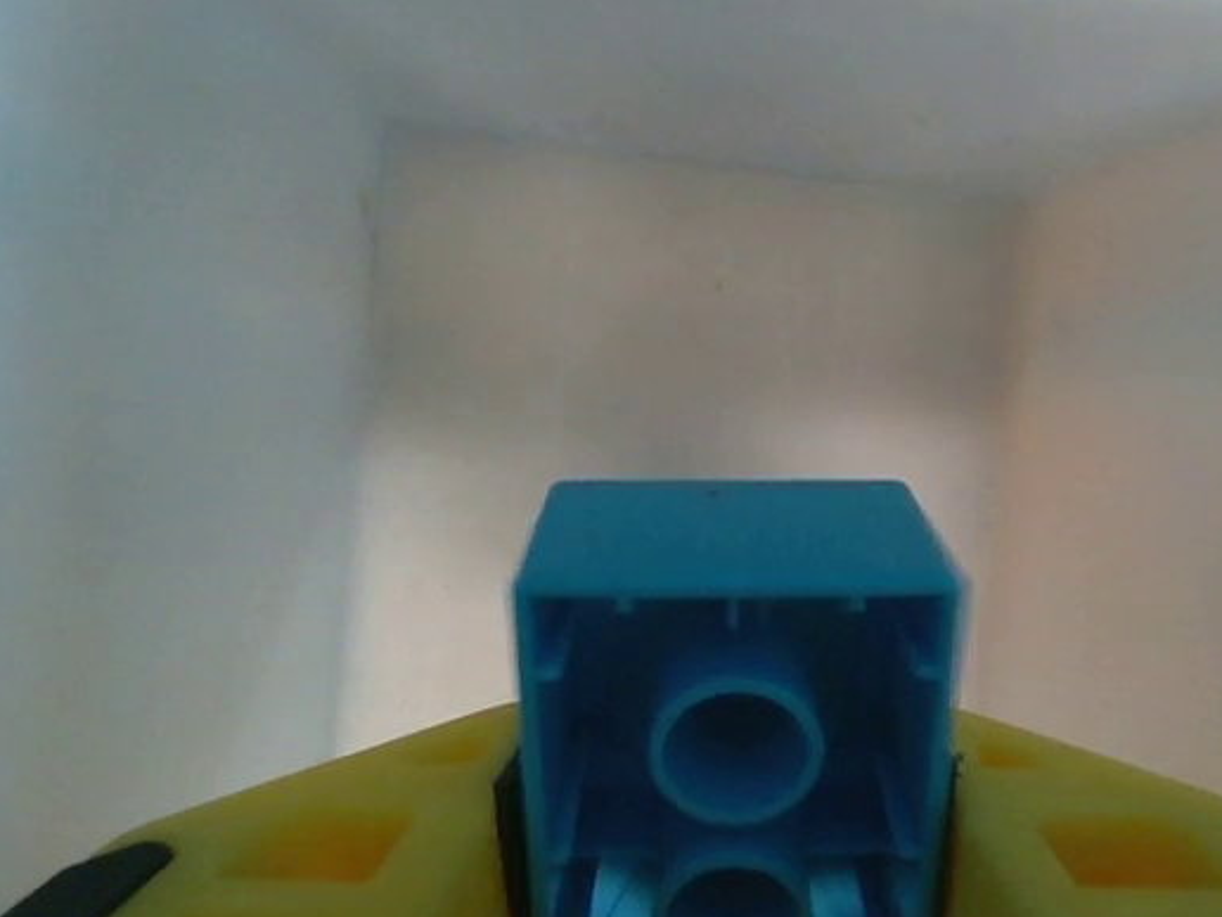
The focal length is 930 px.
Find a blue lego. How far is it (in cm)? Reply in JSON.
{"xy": [740, 664], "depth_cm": 7.0}
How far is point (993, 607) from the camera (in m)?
0.147
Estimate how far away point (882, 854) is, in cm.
7.2
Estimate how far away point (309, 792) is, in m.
0.070
